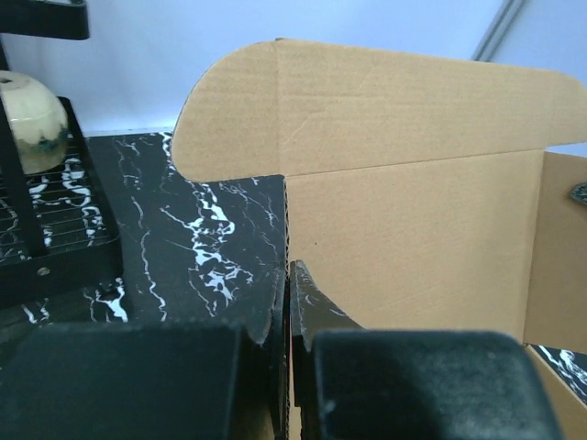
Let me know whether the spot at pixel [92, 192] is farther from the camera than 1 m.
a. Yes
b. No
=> b
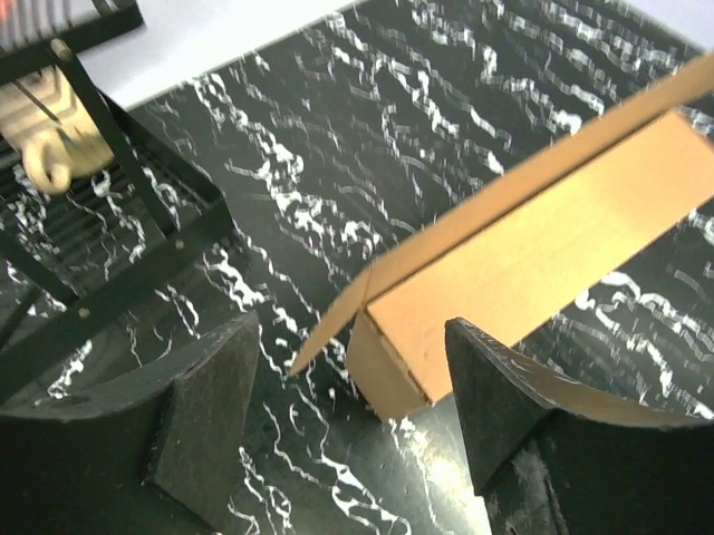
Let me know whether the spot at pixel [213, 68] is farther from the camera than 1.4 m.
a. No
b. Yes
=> a
